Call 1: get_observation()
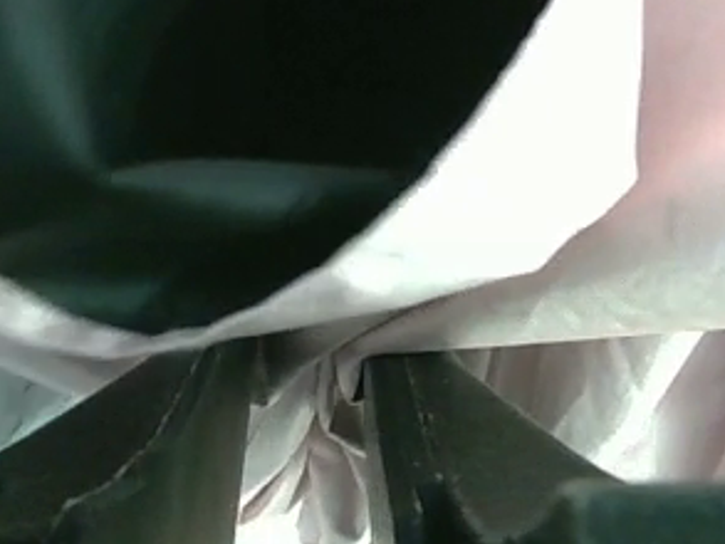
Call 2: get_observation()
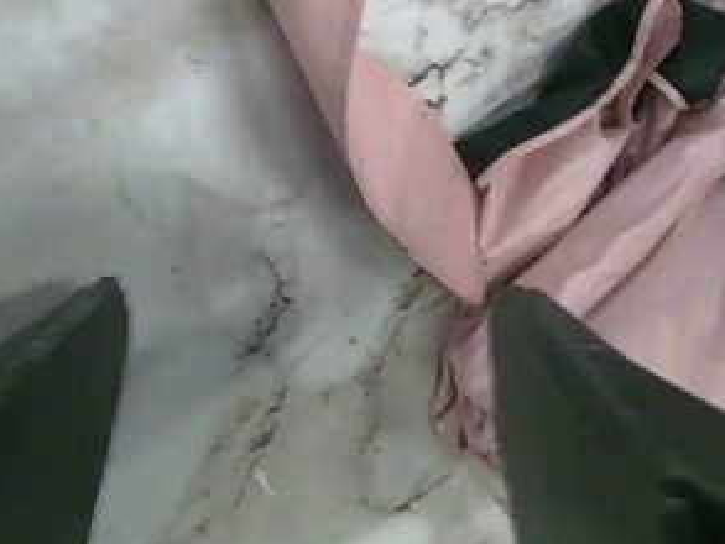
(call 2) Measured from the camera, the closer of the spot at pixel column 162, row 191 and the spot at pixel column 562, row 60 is the spot at pixel column 162, row 191.
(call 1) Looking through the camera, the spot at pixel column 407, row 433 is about 8.9 cm away.
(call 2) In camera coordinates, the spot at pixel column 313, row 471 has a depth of 19.2 cm.
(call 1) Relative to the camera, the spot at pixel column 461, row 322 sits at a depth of 11.4 cm.
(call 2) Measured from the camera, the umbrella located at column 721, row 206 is 20.3 cm away.
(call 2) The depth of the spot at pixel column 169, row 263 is 16.1 cm.
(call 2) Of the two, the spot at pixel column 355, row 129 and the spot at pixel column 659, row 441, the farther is the spot at pixel column 355, row 129.
